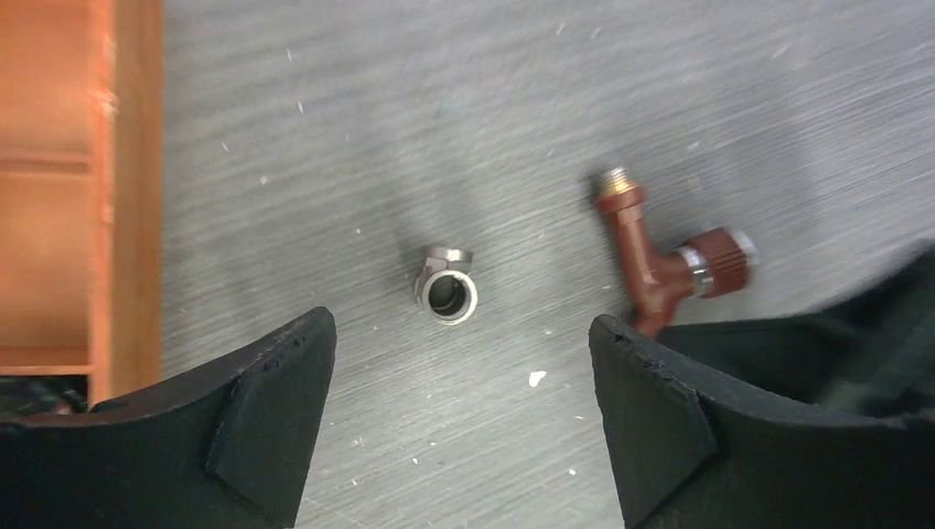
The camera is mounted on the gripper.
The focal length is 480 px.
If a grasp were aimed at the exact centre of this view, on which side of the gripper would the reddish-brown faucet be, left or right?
right
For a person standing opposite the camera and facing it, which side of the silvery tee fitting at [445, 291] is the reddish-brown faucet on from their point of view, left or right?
left
